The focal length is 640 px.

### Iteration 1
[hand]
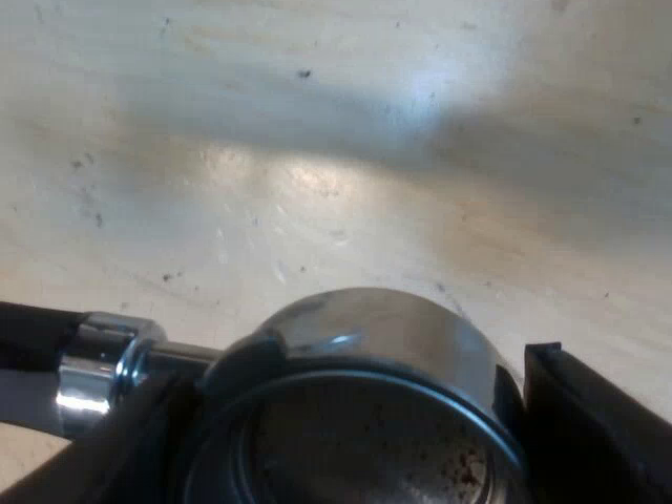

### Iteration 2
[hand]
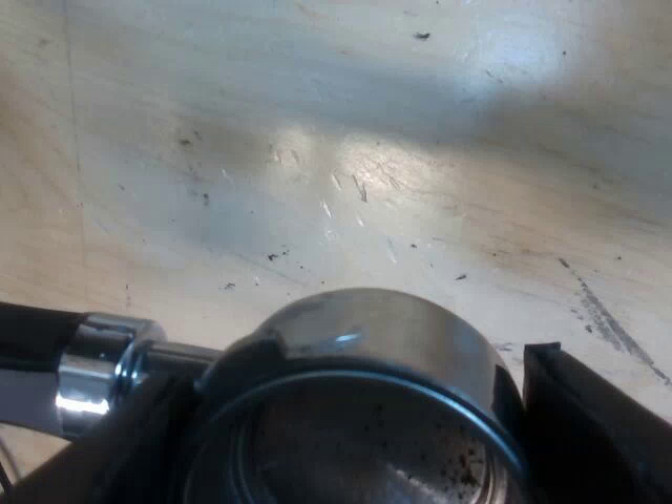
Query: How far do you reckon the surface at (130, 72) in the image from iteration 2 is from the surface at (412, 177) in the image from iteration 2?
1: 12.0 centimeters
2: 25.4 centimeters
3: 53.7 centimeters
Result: 1
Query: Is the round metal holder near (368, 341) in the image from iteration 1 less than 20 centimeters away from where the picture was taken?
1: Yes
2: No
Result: 1
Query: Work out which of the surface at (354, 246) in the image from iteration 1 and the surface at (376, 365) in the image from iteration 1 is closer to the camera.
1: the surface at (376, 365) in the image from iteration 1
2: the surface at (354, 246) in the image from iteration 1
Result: 1
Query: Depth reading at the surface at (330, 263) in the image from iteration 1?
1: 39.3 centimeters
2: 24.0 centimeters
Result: 2
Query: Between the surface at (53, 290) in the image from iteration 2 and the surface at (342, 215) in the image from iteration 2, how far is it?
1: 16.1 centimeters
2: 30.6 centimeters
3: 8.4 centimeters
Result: 1
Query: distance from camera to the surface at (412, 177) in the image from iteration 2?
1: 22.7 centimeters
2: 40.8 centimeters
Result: 1
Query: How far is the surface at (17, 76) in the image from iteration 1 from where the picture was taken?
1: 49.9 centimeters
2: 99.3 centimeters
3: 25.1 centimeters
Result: 3
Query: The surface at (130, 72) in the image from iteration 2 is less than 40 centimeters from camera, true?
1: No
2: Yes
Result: 2
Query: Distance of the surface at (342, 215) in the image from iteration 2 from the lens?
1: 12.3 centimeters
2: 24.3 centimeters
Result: 2
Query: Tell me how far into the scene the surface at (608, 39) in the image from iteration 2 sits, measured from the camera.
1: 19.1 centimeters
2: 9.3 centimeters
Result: 1
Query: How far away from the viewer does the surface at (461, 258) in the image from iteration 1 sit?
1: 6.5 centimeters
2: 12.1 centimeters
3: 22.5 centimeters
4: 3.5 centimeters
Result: 3
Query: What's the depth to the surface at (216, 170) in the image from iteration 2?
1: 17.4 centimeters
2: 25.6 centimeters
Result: 2
